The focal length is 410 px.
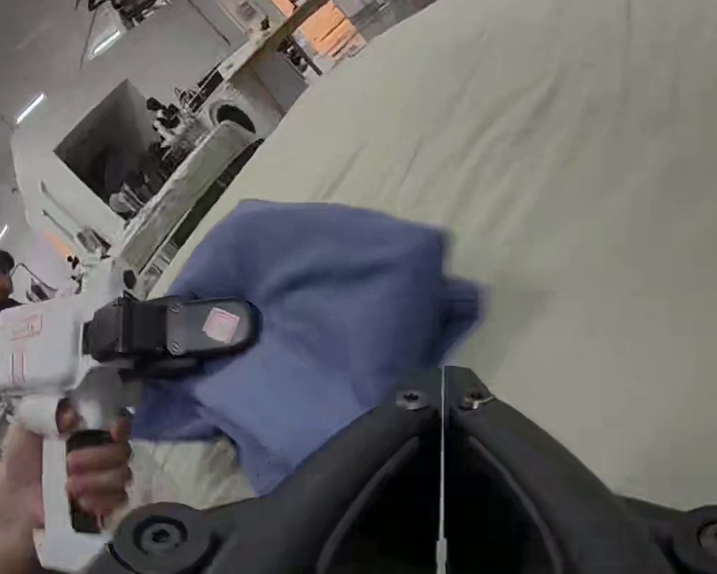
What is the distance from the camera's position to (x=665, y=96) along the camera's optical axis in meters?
0.183

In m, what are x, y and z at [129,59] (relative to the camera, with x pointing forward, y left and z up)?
(5.948, 4.427, 3.757)

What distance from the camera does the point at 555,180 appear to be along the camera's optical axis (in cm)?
22.2

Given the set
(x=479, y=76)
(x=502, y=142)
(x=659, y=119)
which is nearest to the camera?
(x=659, y=119)

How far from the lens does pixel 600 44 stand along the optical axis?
0.858 feet

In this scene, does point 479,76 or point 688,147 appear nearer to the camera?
point 688,147

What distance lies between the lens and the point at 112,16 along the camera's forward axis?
5486 millimetres

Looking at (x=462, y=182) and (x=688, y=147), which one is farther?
(x=462, y=182)

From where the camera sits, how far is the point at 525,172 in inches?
9.77

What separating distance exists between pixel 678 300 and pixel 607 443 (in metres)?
0.066

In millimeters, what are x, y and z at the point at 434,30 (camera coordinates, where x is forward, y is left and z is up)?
(672, -135, 498)

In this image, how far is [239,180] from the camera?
1.058 meters

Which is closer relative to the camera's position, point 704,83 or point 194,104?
point 704,83

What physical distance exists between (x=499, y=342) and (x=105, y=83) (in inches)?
315.69

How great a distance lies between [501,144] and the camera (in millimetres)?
287

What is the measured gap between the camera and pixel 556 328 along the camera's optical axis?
0.173m

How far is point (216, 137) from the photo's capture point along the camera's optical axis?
1958 millimetres

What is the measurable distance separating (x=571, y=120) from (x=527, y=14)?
0.303m

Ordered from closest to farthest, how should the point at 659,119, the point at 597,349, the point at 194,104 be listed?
the point at 597,349 → the point at 659,119 → the point at 194,104

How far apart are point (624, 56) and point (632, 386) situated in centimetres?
26.3

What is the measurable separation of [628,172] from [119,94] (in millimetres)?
8080

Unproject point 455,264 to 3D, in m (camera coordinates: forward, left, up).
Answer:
(0.249, -0.060, 0.013)

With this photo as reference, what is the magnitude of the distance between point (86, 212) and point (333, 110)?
6.955 meters
